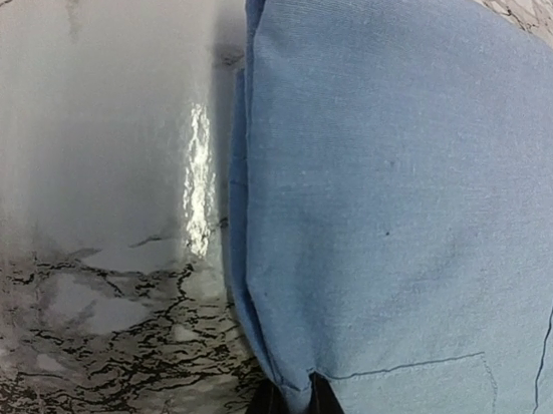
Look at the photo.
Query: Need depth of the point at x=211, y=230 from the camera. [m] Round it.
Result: 0.09
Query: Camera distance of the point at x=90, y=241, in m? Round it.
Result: 0.08
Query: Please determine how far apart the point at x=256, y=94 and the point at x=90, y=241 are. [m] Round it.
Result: 0.06
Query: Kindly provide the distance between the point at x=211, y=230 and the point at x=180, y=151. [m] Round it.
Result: 0.02
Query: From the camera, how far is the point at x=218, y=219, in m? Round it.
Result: 0.09
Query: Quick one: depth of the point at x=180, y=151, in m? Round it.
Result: 0.09
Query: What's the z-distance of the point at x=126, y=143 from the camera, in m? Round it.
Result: 0.08
